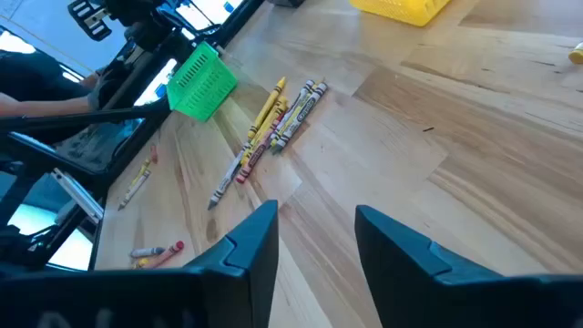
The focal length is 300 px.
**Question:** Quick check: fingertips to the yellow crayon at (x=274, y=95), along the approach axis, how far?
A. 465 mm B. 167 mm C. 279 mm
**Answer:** C

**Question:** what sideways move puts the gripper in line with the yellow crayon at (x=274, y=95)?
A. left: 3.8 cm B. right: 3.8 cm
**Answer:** A

